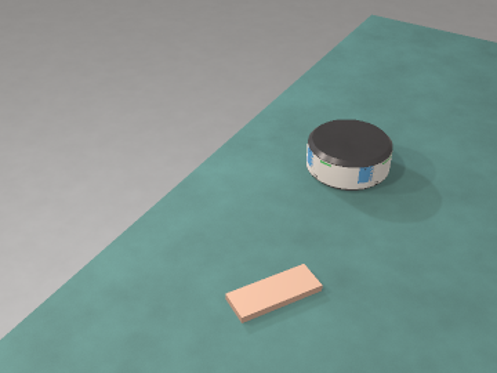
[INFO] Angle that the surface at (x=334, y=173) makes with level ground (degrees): 90°
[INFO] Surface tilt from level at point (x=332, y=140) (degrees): 0°
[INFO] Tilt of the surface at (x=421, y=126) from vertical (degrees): 90°
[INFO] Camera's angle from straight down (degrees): 53°
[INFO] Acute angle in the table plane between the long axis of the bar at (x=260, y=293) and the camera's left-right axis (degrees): 28°
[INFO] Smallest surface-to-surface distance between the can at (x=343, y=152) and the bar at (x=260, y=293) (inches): 5 inches
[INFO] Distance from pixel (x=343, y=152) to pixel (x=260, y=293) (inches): 7 inches
